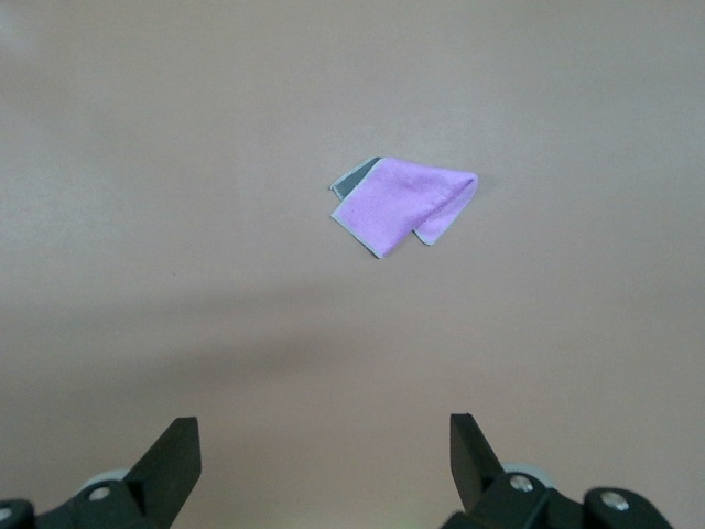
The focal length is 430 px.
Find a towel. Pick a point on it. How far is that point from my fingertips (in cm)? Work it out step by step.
Where the fingertips would meet: at (327, 421), depth ≈ 16.4 cm
Towel: at (401, 205), depth ≈ 63.0 cm
Forward = object depth - fingertip depth = 63.0 - 16.4 = 46.6 cm
Right of the fingertips ≈ 7.9 cm
Down from the fingertips ≈ -14.9 cm
Straight-line distance = √(forward² + right² + down²) = √(46.6² + 7.9² + (-14.9)²) = 49.6 cm
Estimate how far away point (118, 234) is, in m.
0.620
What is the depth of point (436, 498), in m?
0.684
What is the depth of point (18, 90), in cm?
59.4
